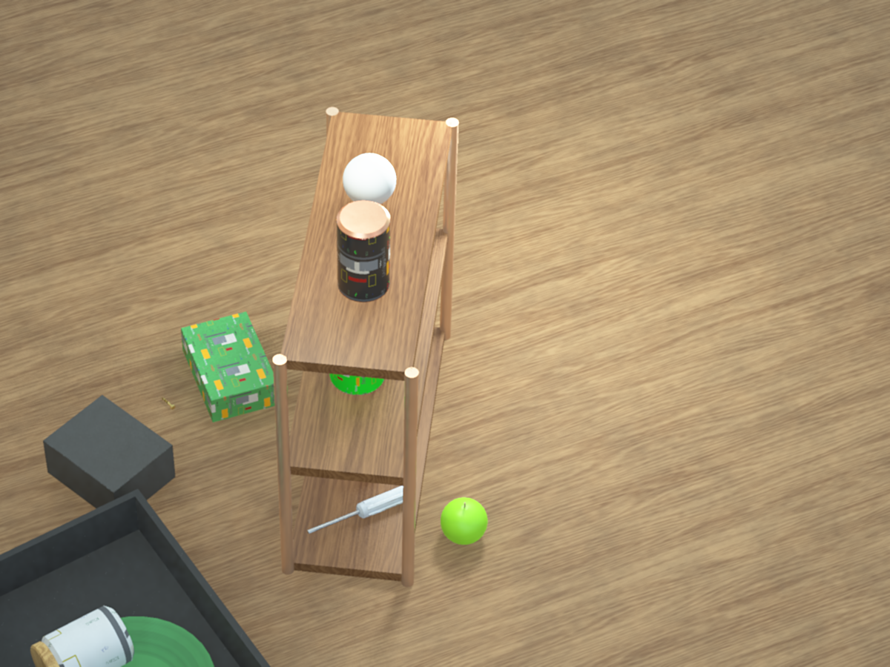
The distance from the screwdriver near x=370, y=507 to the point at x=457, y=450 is 19 centimeters.
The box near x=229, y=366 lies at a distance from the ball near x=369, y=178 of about 48 centimeters.
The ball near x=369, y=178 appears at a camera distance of 317 centimeters.
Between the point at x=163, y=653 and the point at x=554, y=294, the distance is 86 centimeters.
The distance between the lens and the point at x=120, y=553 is 336 centimeters.
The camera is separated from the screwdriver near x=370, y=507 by 338 centimeters.
